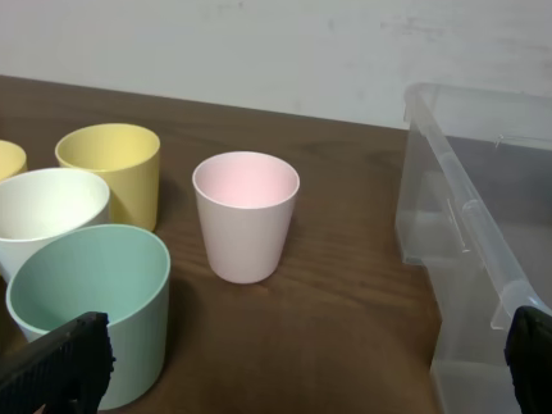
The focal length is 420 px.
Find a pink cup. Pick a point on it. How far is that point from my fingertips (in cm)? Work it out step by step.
Where the fingertips would meet: at (297, 331), depth ≈ 9.5 cm
Pink cup: at (245, 182), depth ≈ 34.2 cm
Forward = object depth - fingertip depth = 34.2 - 9.5 = 24.7 cm
Right of the fingertips ≈ -4.5 cm
Down from the fingertips ≈ -3.5 cm
Total distance = sqrt(forward^2 + right^2 + down^2) = sqrt(24.7^2 + (-4.5)^2 + (-3.5)^2) = 25.3 cm
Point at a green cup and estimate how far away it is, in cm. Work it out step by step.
Position in the image: (97, 271)
Edge pixels: (47, 245), (163, 355)
Apparent span = sqrt((163 - 47)^2 + (355 - 245)^2) = 160 px
Physical span ≈ 9.1 cm
Distance from the camera = focal length * physical span / apparent span = 420 * 9.1 / 160 = 23.9 cm
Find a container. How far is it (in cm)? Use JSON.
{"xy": [516, 182], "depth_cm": 40.0}
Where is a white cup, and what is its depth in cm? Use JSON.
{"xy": [49, 201], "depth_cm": 29.1}
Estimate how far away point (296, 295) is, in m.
0.327
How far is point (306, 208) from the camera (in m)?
0.426
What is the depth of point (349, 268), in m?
0.358
